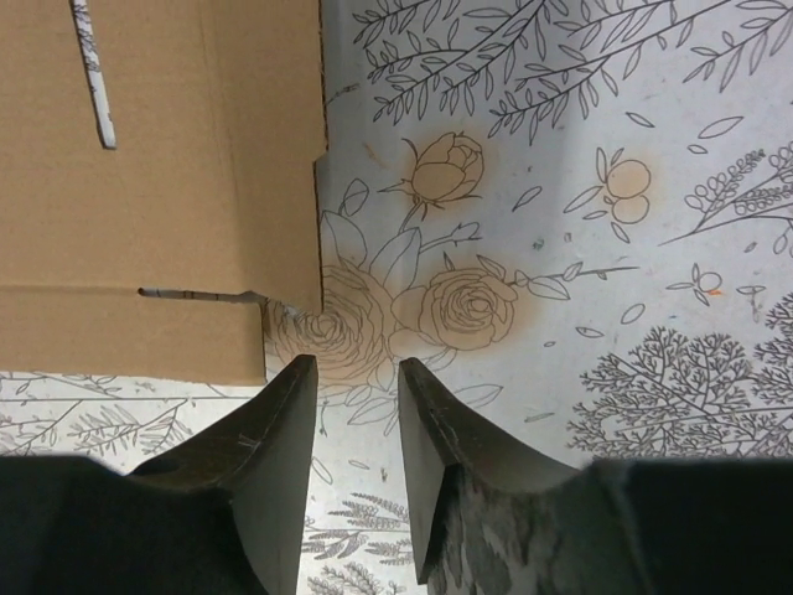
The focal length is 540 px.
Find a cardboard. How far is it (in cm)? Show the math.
Pixel: (5, 226)
Edge pixels: (76, 41), (76, 372)
Size in the image = 372 - 41 = 331 px
Actual size ≈ 9.9 cm
Distance = focal length · actual size / size in the image = 540 · 9.9 / 331 = 16.2 cm
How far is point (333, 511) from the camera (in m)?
0.19
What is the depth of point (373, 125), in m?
0.13
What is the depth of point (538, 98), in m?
0.13
